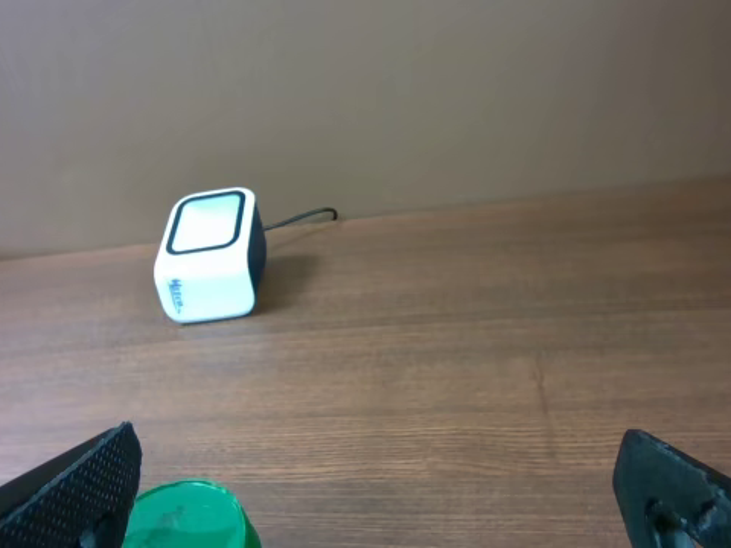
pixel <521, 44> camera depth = 51.5 cm
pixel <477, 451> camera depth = 29.4 cm
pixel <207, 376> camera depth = 39.9 cm
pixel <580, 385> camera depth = 32.4 cm
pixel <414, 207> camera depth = 61.7 cm
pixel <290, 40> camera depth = 53.5 cm
